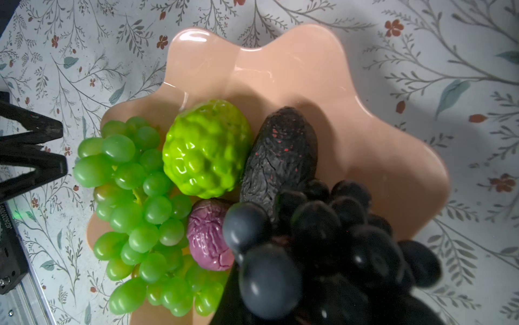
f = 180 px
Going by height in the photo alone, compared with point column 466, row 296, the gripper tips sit higher.
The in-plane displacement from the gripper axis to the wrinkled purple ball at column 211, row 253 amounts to 27 millimeters left and 31 millimeters down.
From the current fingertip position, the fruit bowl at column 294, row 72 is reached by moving 33 millimeters right, 80 millimeters up and 79 millimeters forward.
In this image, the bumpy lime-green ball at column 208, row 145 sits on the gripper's left.
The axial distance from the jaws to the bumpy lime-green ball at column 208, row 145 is 45 millimeters.
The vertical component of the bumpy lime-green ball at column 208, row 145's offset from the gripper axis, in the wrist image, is 43 millimeters up.
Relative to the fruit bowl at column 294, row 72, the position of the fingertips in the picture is lower.
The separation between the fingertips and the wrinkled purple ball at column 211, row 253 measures 50 millimeters.
